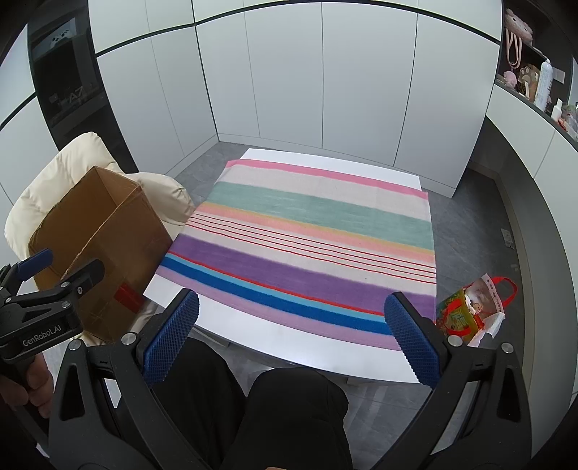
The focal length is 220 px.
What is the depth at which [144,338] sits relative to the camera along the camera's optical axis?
63 mm

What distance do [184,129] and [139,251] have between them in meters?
1.30

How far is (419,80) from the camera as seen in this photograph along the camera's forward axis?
0.77 meters

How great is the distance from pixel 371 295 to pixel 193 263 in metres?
0.35

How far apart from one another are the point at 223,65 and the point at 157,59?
459 millimetres

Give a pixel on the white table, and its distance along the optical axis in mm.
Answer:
(289,358), 299 mm

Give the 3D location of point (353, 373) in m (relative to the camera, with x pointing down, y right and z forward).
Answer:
(0.221, 0.097, 0.275)

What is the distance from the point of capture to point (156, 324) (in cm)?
7.2

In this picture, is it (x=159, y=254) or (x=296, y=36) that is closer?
(x=159, y=254)

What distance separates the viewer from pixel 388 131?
3.516 ft

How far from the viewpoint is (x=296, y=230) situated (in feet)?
1.51

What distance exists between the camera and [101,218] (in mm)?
467

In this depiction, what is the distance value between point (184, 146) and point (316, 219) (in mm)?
1355

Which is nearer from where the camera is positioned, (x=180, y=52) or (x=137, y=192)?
(x=137, y=192)

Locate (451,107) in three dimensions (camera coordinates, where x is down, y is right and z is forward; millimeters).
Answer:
(-603, 817, 776)

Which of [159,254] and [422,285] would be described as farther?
[159,254]

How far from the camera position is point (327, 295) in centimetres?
36.4

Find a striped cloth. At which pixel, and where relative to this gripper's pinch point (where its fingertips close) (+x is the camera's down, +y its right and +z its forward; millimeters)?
(318,239), offset (-13, 56, 314)

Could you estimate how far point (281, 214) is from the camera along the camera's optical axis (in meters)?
0.49
